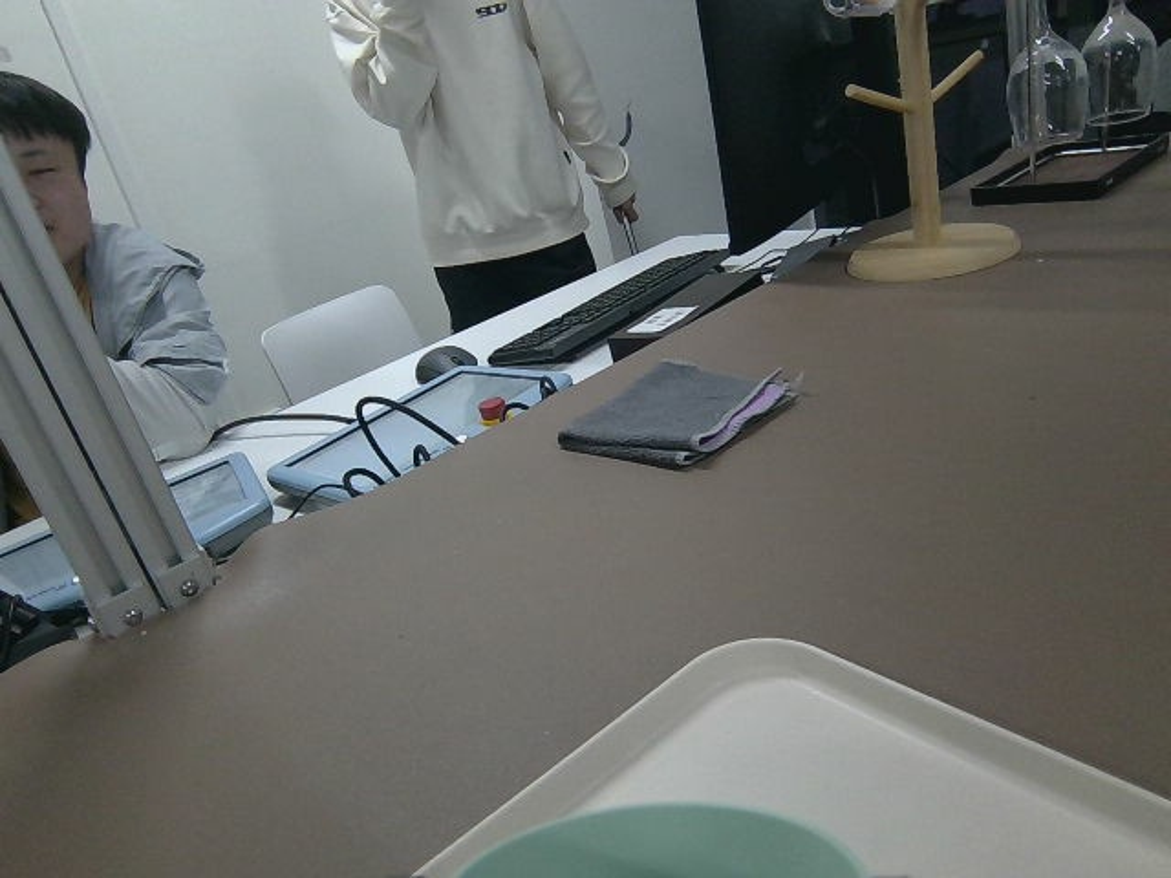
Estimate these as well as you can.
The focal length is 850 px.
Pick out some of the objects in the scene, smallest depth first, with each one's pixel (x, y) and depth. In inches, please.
1. white tray: [915, 785]; 10.5 in
2. gray cloth: [679, 414]; 22.3 in
3. black tray: [1080, 169]; 35.7 in
4. wine glass: [1047, 90]; 36.0 in
5. black monitor: [791, 145]; 36.2 in
6. wine glass: [1120, 52]; 37.1 in
7. black keyboard: [584, 326]; 45.5 in
8. black computer mouse: [438, 361]; 46.0 in
9. gray cloth: [150, 308]; 48.0 in
10. white chair: [332, 342]; 68.6 in

